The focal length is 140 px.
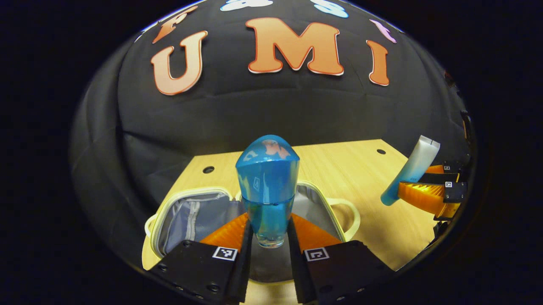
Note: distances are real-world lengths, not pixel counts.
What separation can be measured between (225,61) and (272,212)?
535mm

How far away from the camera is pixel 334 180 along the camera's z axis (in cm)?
44.8

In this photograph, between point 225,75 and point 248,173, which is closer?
point 248,173

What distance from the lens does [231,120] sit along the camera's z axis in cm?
52.6

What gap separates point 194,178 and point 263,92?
49.8 cm

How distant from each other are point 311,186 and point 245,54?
542 mm

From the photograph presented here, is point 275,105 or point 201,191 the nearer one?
point 201,191

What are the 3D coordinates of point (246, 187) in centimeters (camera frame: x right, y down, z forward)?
(-1.6, 2.5, 8.8)

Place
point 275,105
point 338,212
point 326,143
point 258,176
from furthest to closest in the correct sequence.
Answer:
1. point 326,143
2. point 275,105
3. point 338,212
4. point 258,176

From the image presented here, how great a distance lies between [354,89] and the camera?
0.454m

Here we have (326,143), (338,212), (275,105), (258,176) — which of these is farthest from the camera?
(326,143)

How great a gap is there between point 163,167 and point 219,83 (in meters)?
0.612

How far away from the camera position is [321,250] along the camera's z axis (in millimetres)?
63

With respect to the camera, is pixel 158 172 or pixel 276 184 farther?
pixel 158 172

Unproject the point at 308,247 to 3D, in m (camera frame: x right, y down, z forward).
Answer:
(0.027, 0.076, 0.074)

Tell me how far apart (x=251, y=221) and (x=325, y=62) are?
596 millimetres

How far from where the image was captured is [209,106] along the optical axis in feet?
1.549

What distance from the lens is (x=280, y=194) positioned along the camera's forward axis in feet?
0.284

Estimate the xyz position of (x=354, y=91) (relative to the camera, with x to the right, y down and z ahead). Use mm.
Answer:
(373, -324, 459)

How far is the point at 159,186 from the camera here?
60.7 centimetres

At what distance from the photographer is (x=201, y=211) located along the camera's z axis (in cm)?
32.4

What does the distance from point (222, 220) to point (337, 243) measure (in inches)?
12.06

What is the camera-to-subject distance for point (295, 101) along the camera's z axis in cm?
49.2
